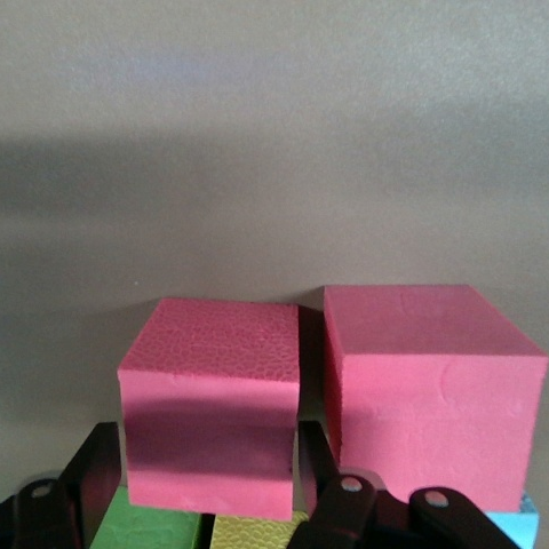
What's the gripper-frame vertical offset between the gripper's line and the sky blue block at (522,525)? down 2.3 centimetres
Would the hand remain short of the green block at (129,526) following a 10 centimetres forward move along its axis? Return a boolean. false
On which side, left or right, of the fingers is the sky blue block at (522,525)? right
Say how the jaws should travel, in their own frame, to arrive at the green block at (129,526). left 4.3 centimetres, then down 7.1 centimetres, then forward 4.8 centimetres
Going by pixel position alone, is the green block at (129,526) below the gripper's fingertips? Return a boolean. true
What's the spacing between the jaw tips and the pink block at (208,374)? 3.6 centimetres
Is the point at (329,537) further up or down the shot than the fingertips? down
